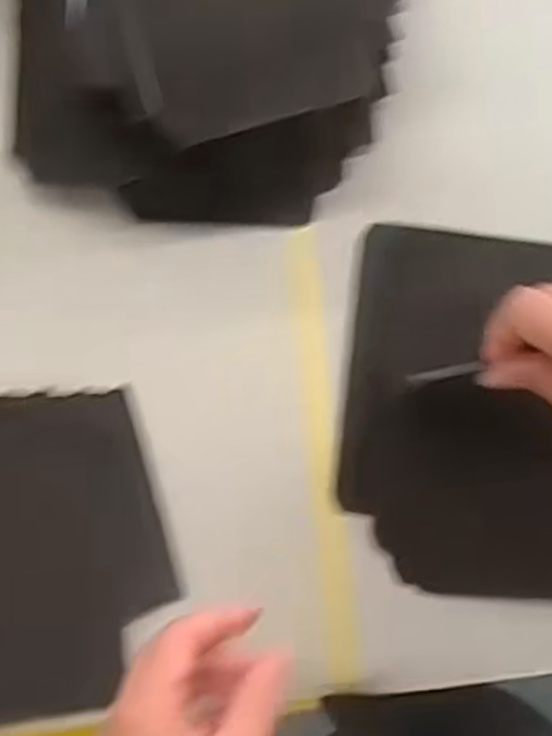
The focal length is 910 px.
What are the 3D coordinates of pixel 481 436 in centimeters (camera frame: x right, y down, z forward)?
(11.9, 3.9, 53.8)

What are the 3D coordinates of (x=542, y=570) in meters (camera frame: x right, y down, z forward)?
(0.150, 0.114, 0.531)

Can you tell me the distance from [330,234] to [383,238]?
31mm

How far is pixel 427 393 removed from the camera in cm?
53.8

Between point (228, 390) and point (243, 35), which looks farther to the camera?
point (228, 390)

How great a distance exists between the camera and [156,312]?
0.52 metres

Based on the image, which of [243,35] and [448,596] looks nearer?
[243,35]

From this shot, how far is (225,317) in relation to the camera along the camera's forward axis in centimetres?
52.6

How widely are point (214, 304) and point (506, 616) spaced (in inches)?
9.49

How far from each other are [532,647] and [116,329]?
29.4 cm

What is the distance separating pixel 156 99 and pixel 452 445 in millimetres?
257

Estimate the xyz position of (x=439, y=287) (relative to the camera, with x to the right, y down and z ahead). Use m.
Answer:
(0.096, -0.048, 0.540)

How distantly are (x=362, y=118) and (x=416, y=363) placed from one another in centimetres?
14.9

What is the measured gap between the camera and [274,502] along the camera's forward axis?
1.718 feet

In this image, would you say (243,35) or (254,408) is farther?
(254,408)

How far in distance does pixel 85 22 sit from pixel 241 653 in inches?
12.91

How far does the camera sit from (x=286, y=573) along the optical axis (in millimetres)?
518

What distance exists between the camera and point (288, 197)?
1.725 ft

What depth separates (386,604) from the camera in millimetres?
522

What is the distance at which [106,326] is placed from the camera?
0.52 metres

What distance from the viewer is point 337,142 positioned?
530 millimetres
